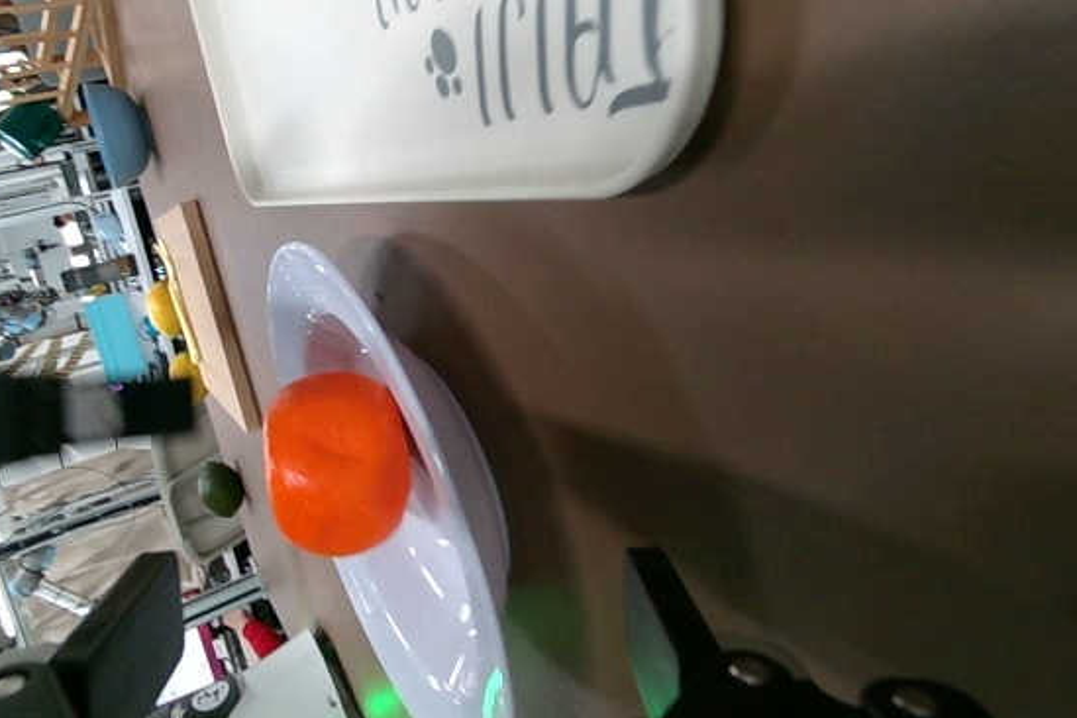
> Does the left side of the frame lie nearer to the orange near (338, 452) than the right side does?
A) no B) yes
B
> In a horizontally flipped print of this photo, which half, right or left, should you tell a friend to check for the orange near (338, 452)?
A) right B) left
A
